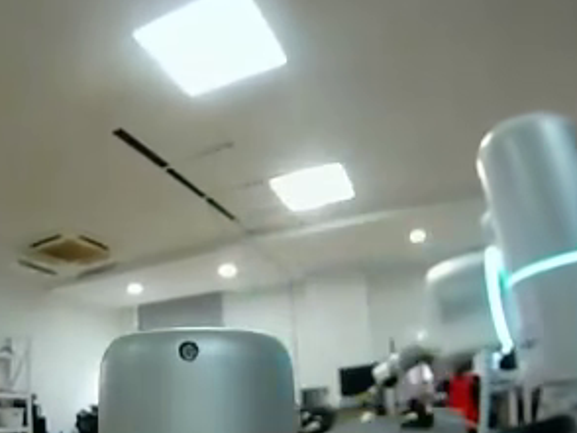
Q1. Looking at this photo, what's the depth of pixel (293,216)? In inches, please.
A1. 162.4 inches

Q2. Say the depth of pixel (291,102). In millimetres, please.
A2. 2599 millimetres

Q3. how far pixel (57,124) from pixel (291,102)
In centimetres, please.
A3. 149.4 centimetres

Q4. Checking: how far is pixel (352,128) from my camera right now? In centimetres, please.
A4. 291.8 centimetres

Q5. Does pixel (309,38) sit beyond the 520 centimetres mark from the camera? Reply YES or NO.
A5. NO

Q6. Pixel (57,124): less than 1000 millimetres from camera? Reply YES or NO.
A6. NO

